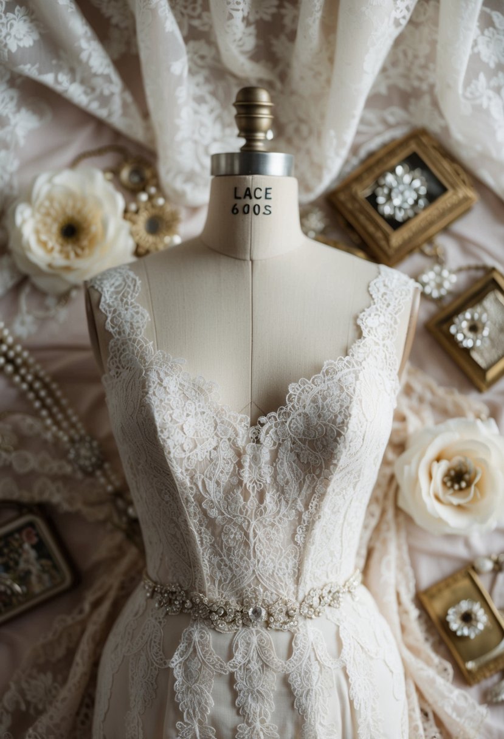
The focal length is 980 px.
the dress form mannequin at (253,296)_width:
38.3 centimetres
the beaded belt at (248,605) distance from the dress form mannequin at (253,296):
35.1 centimetres
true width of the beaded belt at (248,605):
3.6 centimetres
